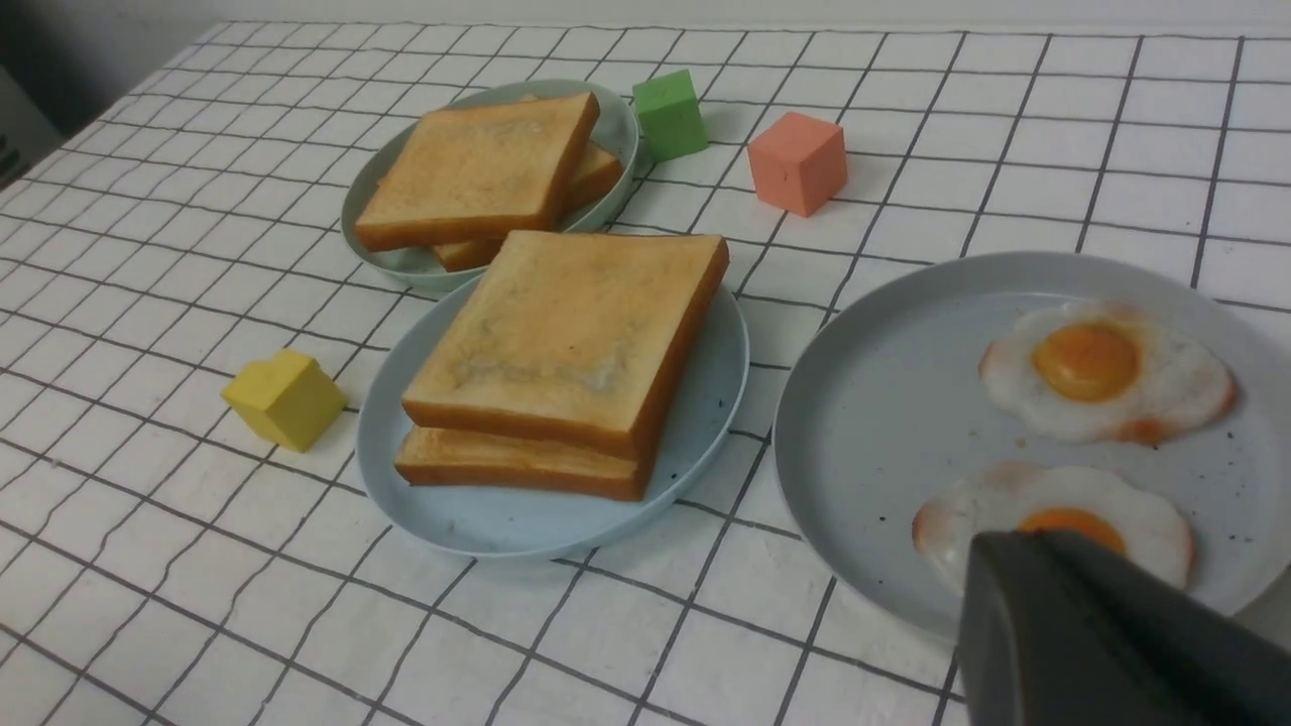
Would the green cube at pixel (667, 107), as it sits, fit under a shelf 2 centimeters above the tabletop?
No.
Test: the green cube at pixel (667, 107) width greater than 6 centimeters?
No.
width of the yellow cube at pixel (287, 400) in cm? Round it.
5 centimeters.
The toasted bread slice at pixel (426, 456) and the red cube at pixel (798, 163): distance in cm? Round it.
23 centimeters.
